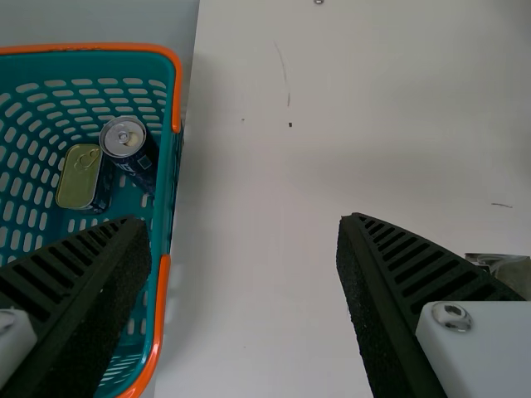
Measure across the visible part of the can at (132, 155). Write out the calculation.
True size ≈ 5.2 cm
Endpoints: (120, 168), (151, 137)
Size in pixels = √((151 − 120)² + (168 − 137)²) = 44 px
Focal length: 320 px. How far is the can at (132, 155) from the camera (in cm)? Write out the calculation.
Distance from the camera = focal length × true size / size in pixels = 320 × 5.2 / 44 = 37.8 cm
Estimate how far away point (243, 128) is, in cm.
39.0
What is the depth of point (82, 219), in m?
0.50
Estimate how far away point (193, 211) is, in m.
0.36
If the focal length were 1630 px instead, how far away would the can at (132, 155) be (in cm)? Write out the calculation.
Distance from the camera = focal length × true size / size in pixels = 1630 × 5.2 / 44 = 192.6 cm
